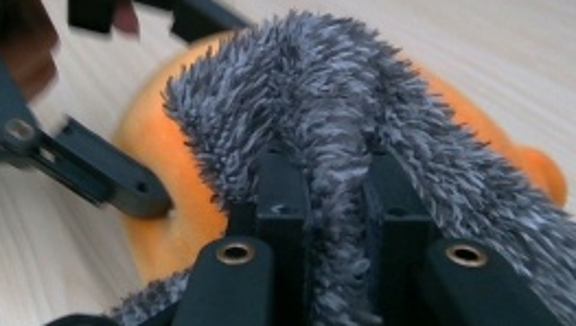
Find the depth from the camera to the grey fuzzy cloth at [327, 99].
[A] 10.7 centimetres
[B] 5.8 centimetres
A
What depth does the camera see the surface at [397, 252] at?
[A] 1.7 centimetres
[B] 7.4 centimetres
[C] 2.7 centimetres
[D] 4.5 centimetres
B
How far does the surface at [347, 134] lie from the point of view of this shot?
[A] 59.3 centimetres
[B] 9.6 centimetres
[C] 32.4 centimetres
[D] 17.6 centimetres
B
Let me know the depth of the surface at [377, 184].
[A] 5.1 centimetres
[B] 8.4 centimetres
B
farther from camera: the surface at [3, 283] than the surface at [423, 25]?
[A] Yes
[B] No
B
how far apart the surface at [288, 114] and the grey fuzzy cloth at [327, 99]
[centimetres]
1.0 centimetres
